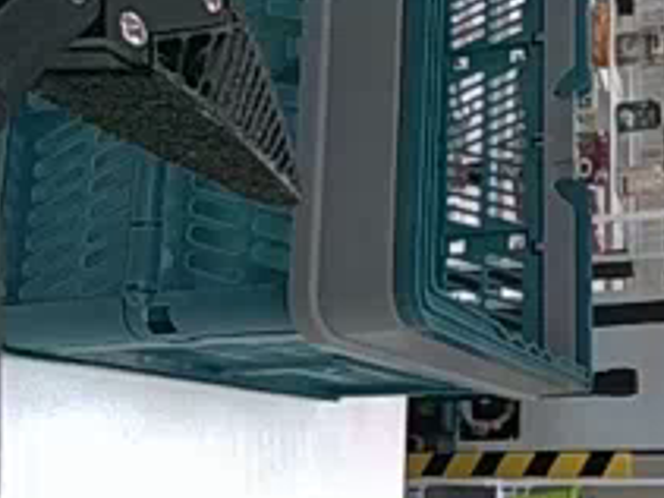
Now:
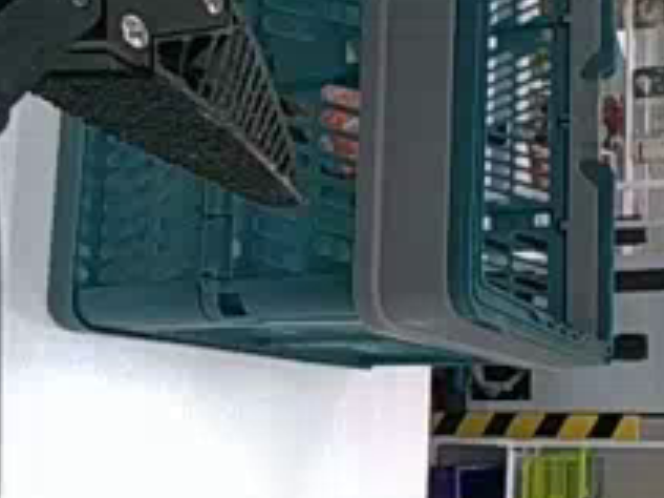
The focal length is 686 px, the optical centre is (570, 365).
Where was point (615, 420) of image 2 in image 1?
[606, 458]
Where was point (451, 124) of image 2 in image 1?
[398, 121]
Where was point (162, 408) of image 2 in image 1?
[96, 440]
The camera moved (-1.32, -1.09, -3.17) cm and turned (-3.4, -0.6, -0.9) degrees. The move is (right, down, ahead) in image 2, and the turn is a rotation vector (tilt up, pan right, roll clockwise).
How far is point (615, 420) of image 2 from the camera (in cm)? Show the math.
Same point in image 1: (606, 458)
Lens distortion: small
With the camera's turn undone = (606, 458) rotated by (3.4, 0.6, 0.9) degrees = (612, 417)
Shift in x = 612 - 615 = -3 px, too small to triangulate
Depth: about 232.4 cm
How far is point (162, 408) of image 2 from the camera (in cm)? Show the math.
Same point in image 1: (96, 440)
Lens distortion: small
With the camera's turn undone = (96, 440) rotated by (3.4, 0.6, 0.9) degrees = (108, 391)
Shift in x = 108 - 162 = -54 px
Pixels from centre = 108 - 570 = -462 px
Depth = (focal length * move right - pixels from centre * move ahead) / shift = (686 * (-1.32) - (-462) * (-3.17)) / (-54) = (-905.52 - 1464.54) / (-54) = -2370.06 / (-54) = 43.9 cm
